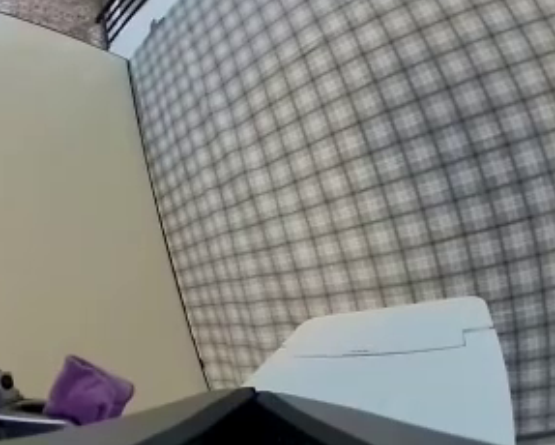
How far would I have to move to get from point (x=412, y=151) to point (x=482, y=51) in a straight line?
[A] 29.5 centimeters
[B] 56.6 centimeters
[A] 29.5 centimeters
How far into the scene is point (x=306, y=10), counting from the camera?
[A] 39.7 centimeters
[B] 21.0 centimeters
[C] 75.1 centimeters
[C] 75.1 centimeters
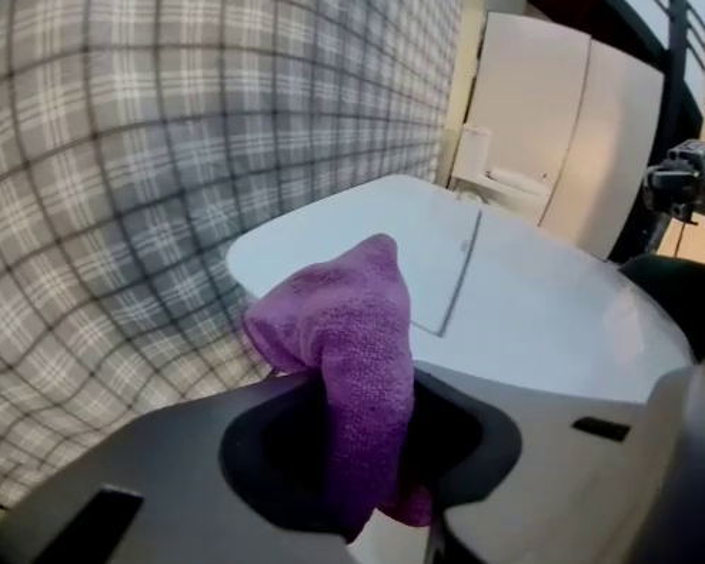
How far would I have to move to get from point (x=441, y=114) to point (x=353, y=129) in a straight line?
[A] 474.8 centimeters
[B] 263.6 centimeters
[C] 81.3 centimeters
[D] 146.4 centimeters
[C] 81.3 centimeters
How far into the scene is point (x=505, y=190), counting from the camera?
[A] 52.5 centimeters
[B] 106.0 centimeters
[B] 106.0 centimeters
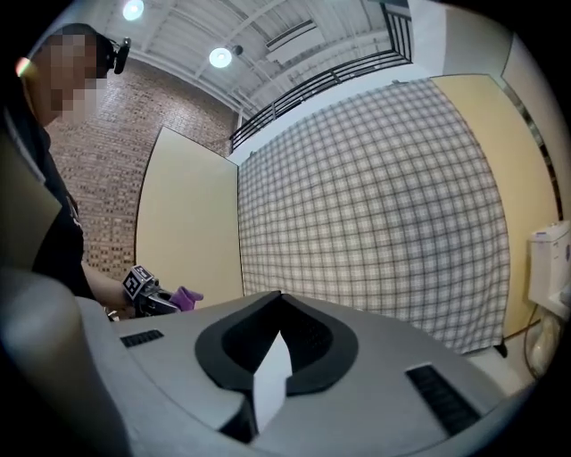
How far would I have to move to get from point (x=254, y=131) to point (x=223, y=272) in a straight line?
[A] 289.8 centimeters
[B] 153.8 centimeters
[A] 289.8 centimeters
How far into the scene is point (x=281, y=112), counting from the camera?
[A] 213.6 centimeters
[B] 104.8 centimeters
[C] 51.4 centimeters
[A] 213.6 centimeters
